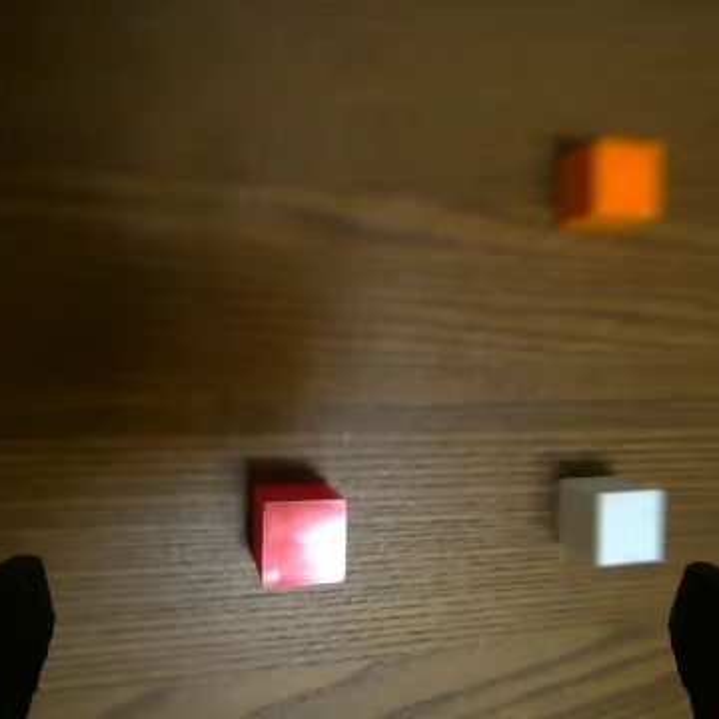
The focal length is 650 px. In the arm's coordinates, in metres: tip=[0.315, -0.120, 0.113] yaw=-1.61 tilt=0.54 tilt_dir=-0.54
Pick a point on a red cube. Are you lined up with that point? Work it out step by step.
Red cube: pixel (298, 510)
Going straight down, the gripper lands at: (257, 467)
Error right in the picture ≈ 0.009 m
Error up in the picture ≈ -0.009 m
Picture right, in the arm's axes = (cos(yaw), sin(yaw)) = (cos(-1.61), sin(-1.61)) = (-0.039, -0.999)
Picture up, in the arm's axes = (-sin(yaw), cos(yaw)) = (0.999, -0.039)
Move = error right × picture right + error up × picture up = 0.009 × (-0.039, -0.999) + (-0.009) × (0.999, -0.039) = (-0.009, -0.009) m
Goal = tip + move = (0.315, -0.120) + (-0.009, -0.009) = (0.306, -0.129) m
Length of the move = √((-0.009)² + (-0.009)²) = 0.013 m
Lined up (within 0.02 m)? 0.013 < 0.02, so yes
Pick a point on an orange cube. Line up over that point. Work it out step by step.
Orange cube: pixel (614, 168)
Going straight down, the gripper lands at: (257, 467)
Error right in the picture ≈ 0.115 m
Error up in the picture ≈ 0.106 m
Picture right, in the arm's axes = (cos(yaw), sin(yaw)) = (cos(-1.61), sin(-1.61)) = (-0.039, -0.999)
Picture up, in the arm's axes = (-sin(yaw), cos(yaw)) = (0.999, -0.039)
Move = error right × picture right + error up × picture up = 0.115 × (-0.039, -0.999) + 0.106 × (0.999, -0.039) = (0.101, -0.119) m
Goal = tip + move = (0.315, -0.120) + (0.101, -0.119) = (0.416, -0.239) m
Length of the move = √(0.101² + (-0.119)²) = 0.156 m
Lined up to begin with (within 0.02 m)? 0.156 ≥ 0.02, so no
